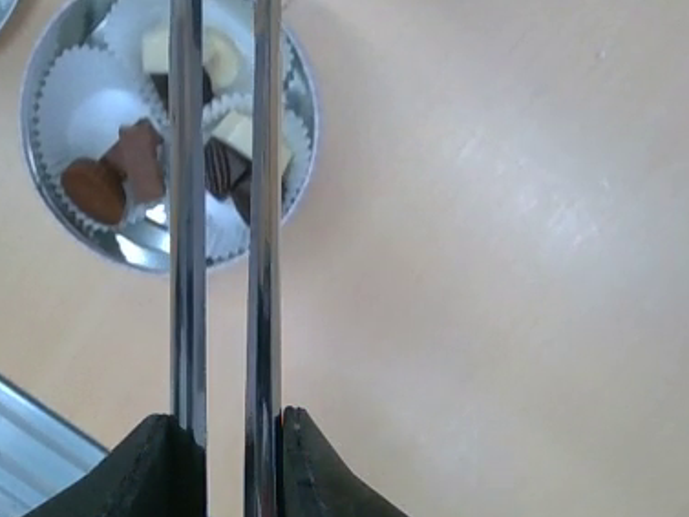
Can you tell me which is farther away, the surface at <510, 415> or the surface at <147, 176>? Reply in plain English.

The surface at <510, 415> is further away.

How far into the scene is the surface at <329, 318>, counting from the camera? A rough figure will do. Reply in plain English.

The surface at <329, 318> sits about 40 centimetres away.

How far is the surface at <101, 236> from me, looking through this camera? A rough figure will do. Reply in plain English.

Estimated at 34 centimetres.

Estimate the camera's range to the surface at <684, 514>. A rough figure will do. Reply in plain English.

Around 44 centimetres.

